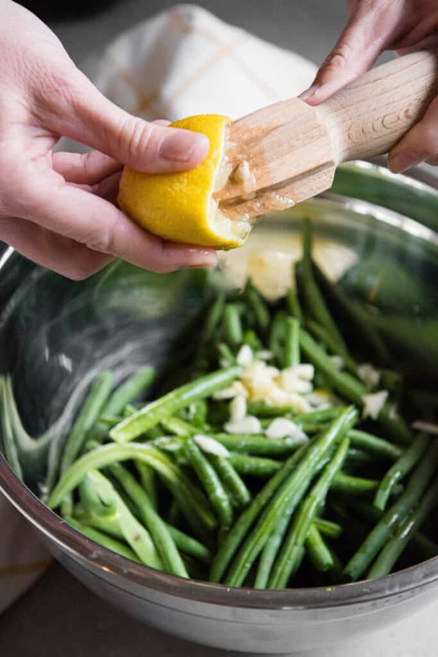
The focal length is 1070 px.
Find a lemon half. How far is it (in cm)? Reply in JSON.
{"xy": [187, 194], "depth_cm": 42.3}
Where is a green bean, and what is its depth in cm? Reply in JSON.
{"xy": [286, 497], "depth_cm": 52.0}
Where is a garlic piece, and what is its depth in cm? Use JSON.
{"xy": [284, 429], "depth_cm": 56.9}
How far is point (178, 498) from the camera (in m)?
0.545
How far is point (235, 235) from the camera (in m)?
0.446
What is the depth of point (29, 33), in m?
0.431
